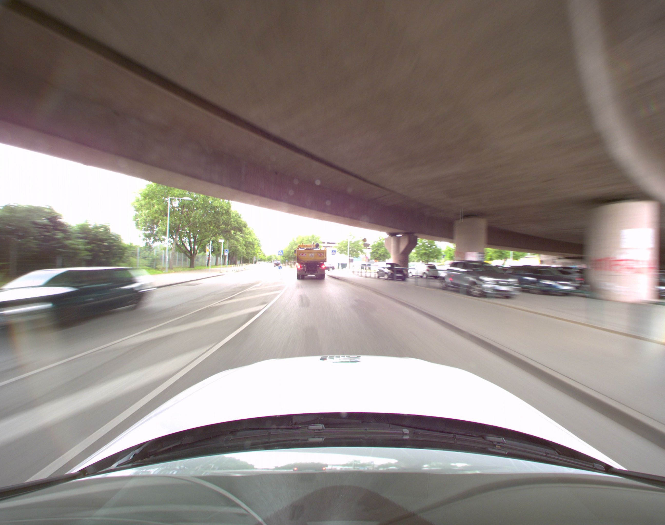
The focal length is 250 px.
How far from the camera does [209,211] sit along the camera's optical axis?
29676mm

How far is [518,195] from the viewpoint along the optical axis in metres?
12.8

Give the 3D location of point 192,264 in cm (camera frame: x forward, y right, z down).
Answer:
(3797, -2211, 46)

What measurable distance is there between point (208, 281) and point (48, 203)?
10.6 m

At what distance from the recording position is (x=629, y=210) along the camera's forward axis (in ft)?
35.9

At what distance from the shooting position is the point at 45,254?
15.0m

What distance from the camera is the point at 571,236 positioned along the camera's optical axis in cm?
2347

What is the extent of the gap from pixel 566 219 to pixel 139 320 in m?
23.8

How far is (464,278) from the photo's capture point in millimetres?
10763

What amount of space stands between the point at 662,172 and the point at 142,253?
43.8 meters

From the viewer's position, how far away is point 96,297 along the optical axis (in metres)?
6.61

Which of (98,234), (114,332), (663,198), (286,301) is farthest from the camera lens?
(98,234)

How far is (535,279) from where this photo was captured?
13.1m

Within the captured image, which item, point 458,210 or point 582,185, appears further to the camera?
point 458,210

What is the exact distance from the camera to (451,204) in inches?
624

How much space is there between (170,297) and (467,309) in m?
11.9

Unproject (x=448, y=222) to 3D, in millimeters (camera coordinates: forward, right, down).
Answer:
(29473, 13221, -4455)

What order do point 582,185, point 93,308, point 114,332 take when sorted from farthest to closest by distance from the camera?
1. point 582,185
2. point 93,308
3. point 114,332

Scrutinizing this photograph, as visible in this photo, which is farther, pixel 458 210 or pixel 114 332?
pixel 458 210

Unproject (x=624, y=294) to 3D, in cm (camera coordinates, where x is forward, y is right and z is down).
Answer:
(1097, 1268, 148)

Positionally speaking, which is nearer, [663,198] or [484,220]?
[663,198]

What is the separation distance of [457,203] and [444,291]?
6.75m

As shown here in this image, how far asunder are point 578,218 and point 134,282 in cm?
2424
